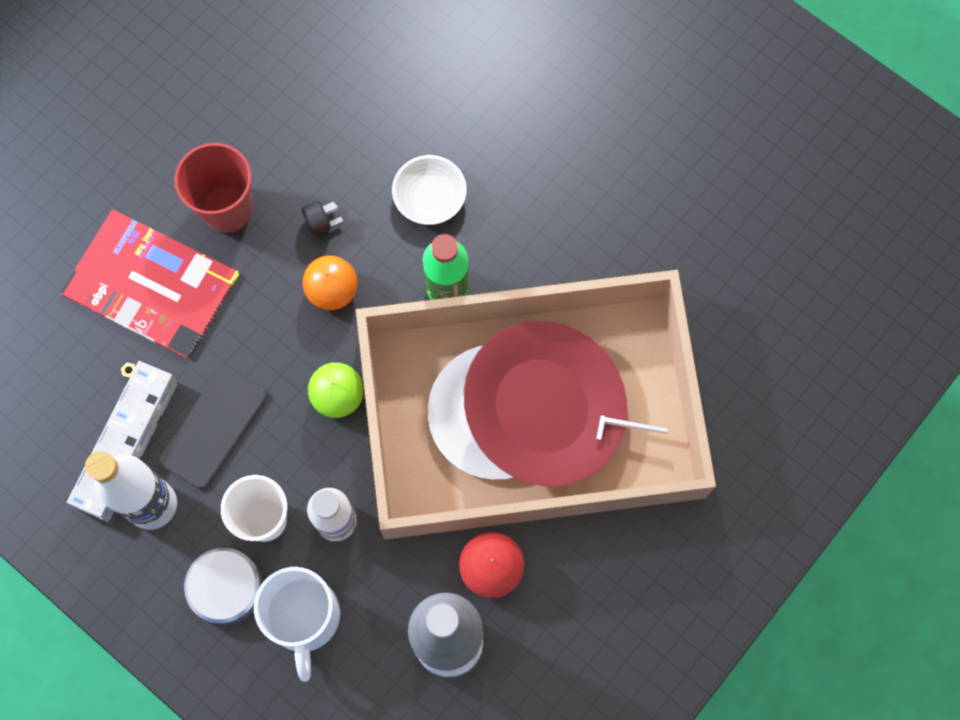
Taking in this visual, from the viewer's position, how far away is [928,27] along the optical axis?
2.697 metres

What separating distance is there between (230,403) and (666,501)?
0.529m

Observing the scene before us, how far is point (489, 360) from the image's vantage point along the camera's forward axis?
1.653 metres

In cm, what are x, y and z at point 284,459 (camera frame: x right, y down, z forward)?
(-23.2, 11.8, 167.8)

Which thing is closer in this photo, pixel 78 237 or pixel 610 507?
pixel 610 507

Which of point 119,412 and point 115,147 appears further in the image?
point 115,147

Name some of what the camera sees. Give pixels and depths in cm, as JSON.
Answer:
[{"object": "box", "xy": [127, 429], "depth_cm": 165.0}, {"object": "bottle", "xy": [446, 268], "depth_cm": 161.7}]

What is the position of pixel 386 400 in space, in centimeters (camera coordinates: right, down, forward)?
(-11.2, 4.9, 169.4)

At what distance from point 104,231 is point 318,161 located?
27.8 cm

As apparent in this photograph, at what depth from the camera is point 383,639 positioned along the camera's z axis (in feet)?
5.318

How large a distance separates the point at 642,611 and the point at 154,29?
96.3 centimetres

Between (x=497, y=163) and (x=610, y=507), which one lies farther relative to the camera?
(x=497, y=163)

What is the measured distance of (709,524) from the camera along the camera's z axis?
1656 mm

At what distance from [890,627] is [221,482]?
1.271m

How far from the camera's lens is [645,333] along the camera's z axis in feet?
5.629

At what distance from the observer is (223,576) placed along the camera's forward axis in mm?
1606

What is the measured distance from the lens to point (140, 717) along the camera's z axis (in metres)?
2.356

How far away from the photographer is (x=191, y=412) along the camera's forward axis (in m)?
1.685
